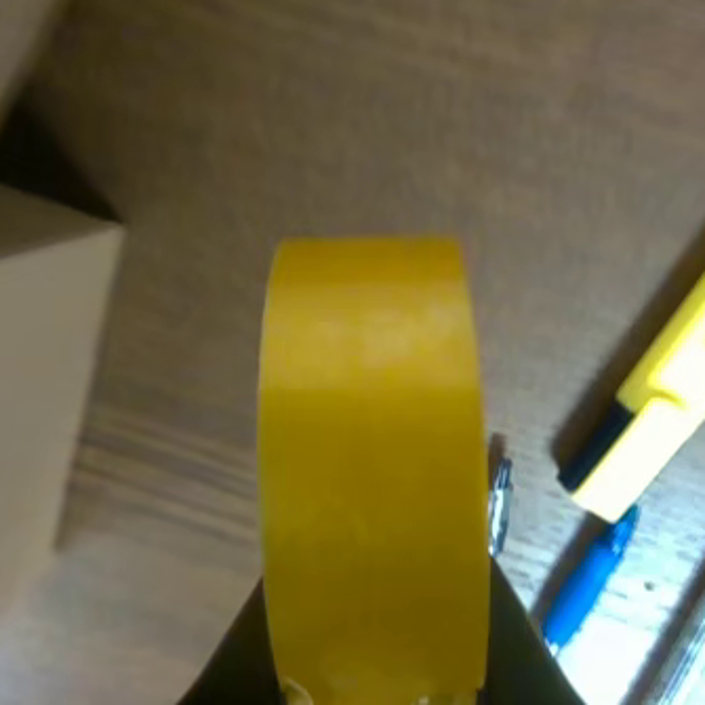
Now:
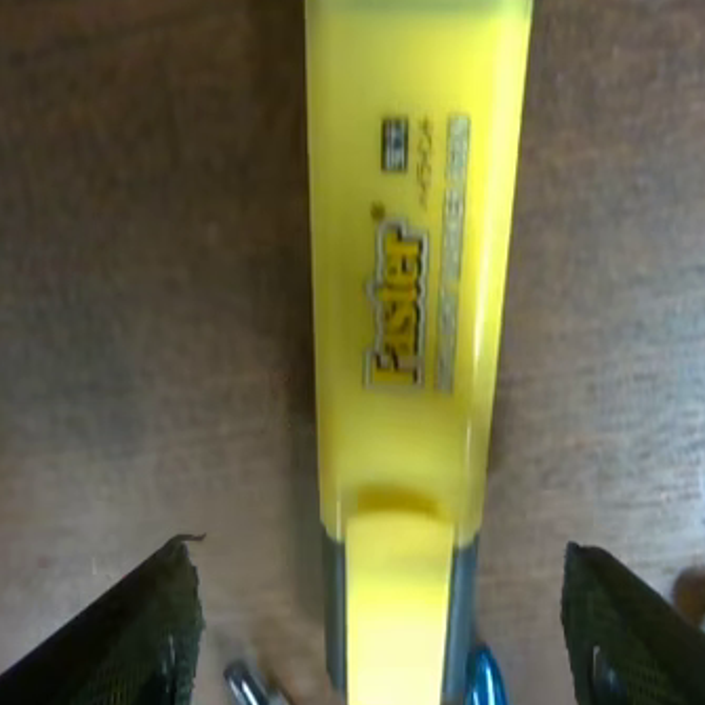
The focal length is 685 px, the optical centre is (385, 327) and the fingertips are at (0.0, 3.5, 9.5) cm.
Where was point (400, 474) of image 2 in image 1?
[683, 390]
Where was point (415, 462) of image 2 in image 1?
[694, 388]
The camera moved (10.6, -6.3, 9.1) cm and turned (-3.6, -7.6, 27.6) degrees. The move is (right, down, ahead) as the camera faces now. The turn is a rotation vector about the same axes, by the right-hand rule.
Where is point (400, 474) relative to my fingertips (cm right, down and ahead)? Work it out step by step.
Same point in image 1: (683, 390)
Lens distortion: small
Corrected for the turn = (683, 390) rotated by (3.6, 7.6, -27.6) degrees = (780, 173)
Disparity in x = 780 - 400 = 380 px
Pixels from centre = 780 - 385 = 395 px
Depth = (focal length · move right - pixels from centre · move ahead) / disparity = (685 · 10.6 - 395 · 9.1) / 380 = (7261 - 3594.5) / 380 = 3666.5 / 380 = 9.6 cm
Right of the camera = (x - centre x) · depth / focal length = (400 - 385) · 9.6 / 685 = 0.2 cm
Down from the camera = (y - centre y) · depth / focal length = (474 - 327) · 9.6 / 685 = 2.1 cm
Offset = (right, down, depth) - fingertips = (0.2, 2.1, 9.6) - (0.0, 3.5, 9.5) = (0.2, -1.4, 0.1) cm
Would the fingertips close on that exact spot? maybe
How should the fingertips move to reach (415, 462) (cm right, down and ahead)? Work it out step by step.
Same point in image 1: (694, 388)
Lens distortion: small
Corrected for the turn = (694, 388) rotated by (3.6, 7.6, -27.6) degrees = (791, 165)
Disparity in x = 791 - 415 = 376 px
Pixels from centre = 791 - 385 = 406 px
Depth = (focal length · move right - pixels from centre · move ahead) / disparity = (685 · 10.6 - 406 · 9.1) / 376 = (7261 - 3694.6) / 376 = 3566.4 / 376 = 9.5 cm
Right of the camera = (x - centre x) · depth / focal length = (415 - 385) · 9.5 / 685 = 0.4 cm
Down from the camera = (y - centre y) · depth / focal length = (462 - 327) · 9.5 / 685 = 1.9 cm
Offset = (right, down, depth) - fingertips = (0.4, 1.9, 9.5) - (0.0, 3.5, 9.5) = (0.4, -1.6, 0.0) cm
Would the fingertips close on that exact spot? maybe
